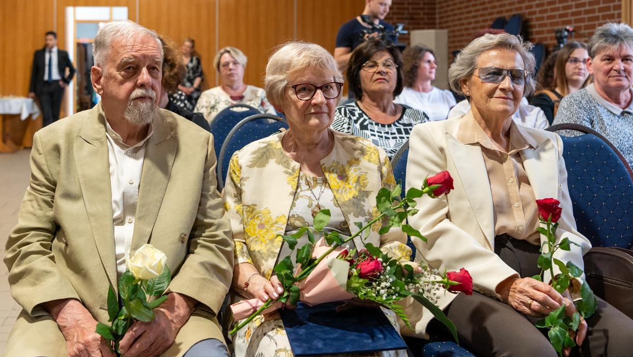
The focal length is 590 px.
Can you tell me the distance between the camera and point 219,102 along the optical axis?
552cm

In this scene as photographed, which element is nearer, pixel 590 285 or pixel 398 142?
pixel 590 285

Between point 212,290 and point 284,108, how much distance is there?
674 mm

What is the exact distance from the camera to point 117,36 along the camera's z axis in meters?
1.84

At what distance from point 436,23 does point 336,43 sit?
666 centimetres

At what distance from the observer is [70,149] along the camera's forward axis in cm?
184

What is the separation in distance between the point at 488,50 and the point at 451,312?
37.9 inches

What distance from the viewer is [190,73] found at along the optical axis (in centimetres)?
1050

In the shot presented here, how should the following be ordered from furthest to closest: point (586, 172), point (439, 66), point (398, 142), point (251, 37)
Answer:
point (251, 37) → point (439, 66) → point (398, 142) → point (586, 172)

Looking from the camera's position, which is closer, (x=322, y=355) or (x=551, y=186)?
(x=322, y=355)

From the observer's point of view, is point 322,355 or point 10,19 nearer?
point 322,355

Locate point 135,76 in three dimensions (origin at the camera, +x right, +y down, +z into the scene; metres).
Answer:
(-0.58, -0.32, 1.87)

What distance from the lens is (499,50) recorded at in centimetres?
216

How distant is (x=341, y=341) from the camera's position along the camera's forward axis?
5.17 feet

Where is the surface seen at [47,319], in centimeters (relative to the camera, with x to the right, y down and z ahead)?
(-76, 40, 167)

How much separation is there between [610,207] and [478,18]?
8.57 metres

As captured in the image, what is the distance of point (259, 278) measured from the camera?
184 centimetres

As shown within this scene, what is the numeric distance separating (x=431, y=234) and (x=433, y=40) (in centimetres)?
805

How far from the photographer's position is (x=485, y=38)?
2193mm

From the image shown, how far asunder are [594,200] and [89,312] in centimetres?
190

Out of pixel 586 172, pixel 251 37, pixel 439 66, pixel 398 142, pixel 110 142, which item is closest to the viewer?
pixel 110 142

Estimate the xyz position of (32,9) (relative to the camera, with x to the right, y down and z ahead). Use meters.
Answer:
(-5.41, -3.22, 11.23)

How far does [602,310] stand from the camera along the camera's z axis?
6.17ft
